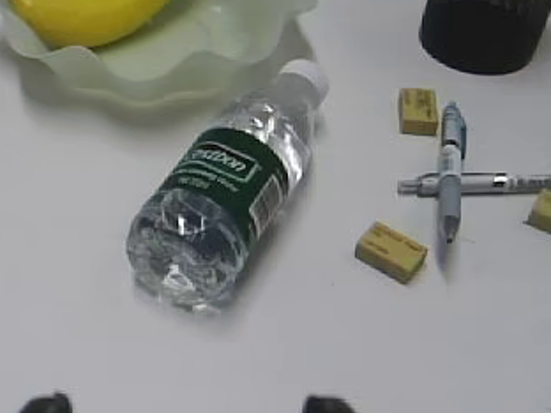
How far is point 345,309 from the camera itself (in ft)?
1.485

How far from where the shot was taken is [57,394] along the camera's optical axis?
39.8 centimetres

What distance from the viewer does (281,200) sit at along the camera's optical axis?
463 mm

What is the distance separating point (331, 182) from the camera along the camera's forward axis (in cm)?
51.9

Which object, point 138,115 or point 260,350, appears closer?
point 260,350

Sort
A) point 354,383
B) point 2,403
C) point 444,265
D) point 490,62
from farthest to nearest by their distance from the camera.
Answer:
point 490,62
point 444,265
point 354,383
point 2,403

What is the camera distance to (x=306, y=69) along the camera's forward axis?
1.716ft

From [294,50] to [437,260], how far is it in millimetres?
200

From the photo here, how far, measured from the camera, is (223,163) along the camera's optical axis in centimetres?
43.8

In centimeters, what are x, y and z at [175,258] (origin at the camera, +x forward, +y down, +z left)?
(42.3, 2.6, 4.9)

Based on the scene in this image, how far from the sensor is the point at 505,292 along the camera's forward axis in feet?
1.551

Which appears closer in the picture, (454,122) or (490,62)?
(454,122)

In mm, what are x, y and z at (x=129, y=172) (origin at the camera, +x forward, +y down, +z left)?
(508, -21, 86)

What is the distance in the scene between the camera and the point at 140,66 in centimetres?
58.3

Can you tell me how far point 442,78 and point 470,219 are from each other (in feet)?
0.429

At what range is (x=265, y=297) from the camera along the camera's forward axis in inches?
17.79

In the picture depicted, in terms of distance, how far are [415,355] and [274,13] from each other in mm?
262

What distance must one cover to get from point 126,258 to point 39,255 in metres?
0.047

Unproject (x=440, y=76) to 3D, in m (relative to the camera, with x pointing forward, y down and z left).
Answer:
(0.602, -0.086, -0.109)

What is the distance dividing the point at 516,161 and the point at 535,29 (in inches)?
4.00

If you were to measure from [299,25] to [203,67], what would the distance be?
0.141 metres

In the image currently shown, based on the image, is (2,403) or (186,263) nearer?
(2,403)

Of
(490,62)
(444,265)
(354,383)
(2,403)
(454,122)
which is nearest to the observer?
(2,403)
